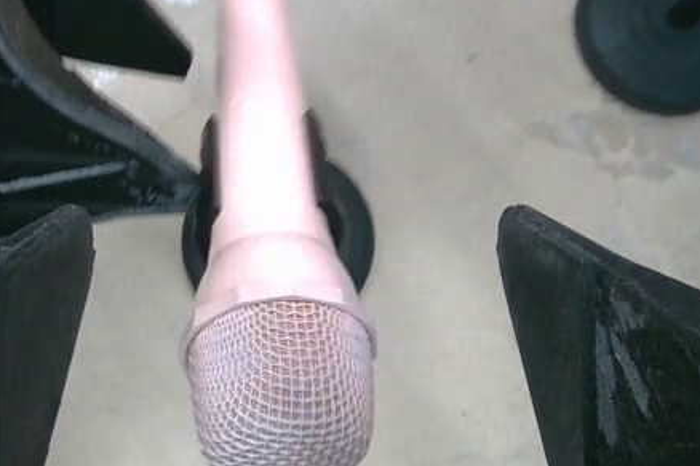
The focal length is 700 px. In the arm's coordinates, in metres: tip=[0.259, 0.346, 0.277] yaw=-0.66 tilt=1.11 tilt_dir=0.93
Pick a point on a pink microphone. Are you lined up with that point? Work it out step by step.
Pink microphone: at (277, 343)
Where the gripper would land if lowered straight down: (301, 231)
Gap right in the picture ≈ -0.004 m
Gap up in the picture ≈ -0.027 m
Picture right, in the arm's axes = (cos(yaw), sin(yaw)) = (cos(-0.66), sin(-0.66)) = (0.790, -0.613)
Picture up, in the arm's axes = (-sin(yaw), cos(yaw)) = (0.613, 0.790)
Move = gap right × picture right + gap up × picture up = -0.004 × (0.790, -0.613) + (-0.027) × (0.613, 0.790) = (-0.020, -0.019) m
Target = tip + move = (0.259, 0.346) + (-0.020, -0.019) = (0.239, 0.327) m
Distance to move = √((-0.020)² + (-0.019)²) = 0.028 m
Lined up (within 0.02 m)? 0.028 ≥ 0.02, so no
